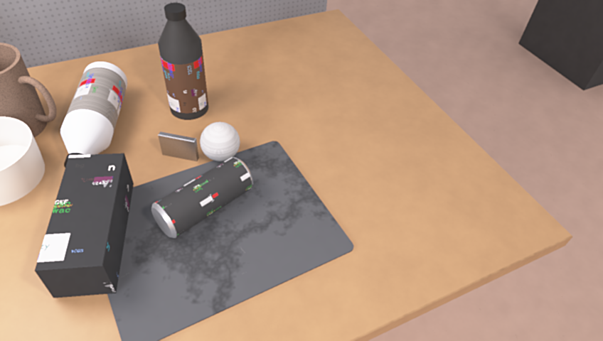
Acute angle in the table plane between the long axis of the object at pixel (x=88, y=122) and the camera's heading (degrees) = 8
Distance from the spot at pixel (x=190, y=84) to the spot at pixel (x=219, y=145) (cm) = 12.5
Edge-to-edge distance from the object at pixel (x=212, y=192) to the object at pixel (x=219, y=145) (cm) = 1.6
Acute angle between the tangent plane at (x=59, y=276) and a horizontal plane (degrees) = 90
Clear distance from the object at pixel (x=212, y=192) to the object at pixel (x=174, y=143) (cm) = 5.7
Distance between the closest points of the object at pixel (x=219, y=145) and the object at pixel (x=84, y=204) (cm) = 10.6
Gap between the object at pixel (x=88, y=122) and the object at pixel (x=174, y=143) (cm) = 7.2
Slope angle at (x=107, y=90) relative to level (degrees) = 39
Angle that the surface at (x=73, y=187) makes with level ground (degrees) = 0
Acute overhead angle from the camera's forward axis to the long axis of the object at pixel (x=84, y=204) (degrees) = 11
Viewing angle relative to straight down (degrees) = 43
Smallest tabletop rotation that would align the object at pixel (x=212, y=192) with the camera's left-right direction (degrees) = 44
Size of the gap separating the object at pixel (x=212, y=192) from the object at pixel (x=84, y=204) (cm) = 3.7
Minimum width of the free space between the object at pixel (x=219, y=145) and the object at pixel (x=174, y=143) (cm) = 0.5
